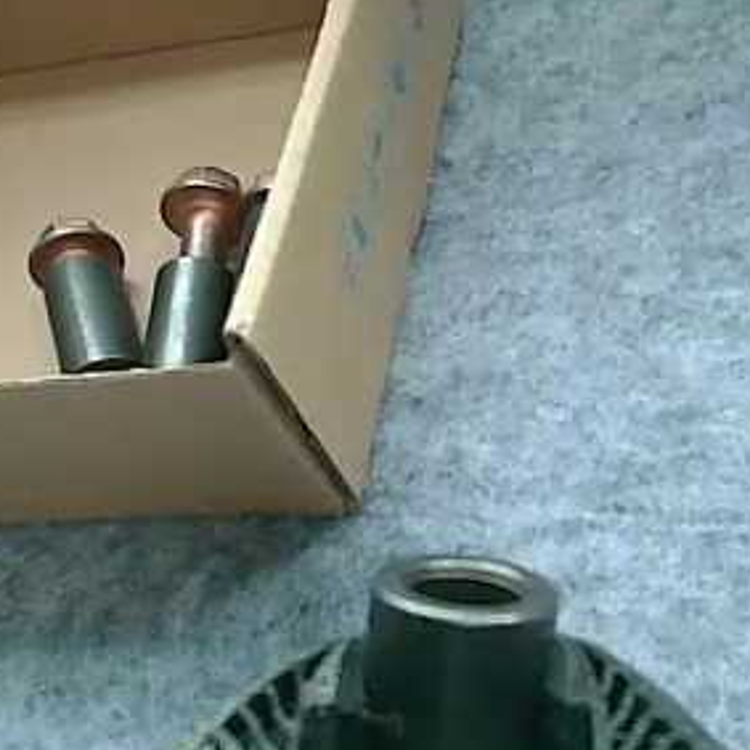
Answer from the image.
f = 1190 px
grip width for the copper bolt @ x=205, y=197 (centimeters) ... 1.8
the cardboard box depth (from camera) (centimeters) ... 33.8
dist the cardboard box @ x=9, y=59 to the copper bolt @ x=205, y=197 (centimeters) ... 11.7
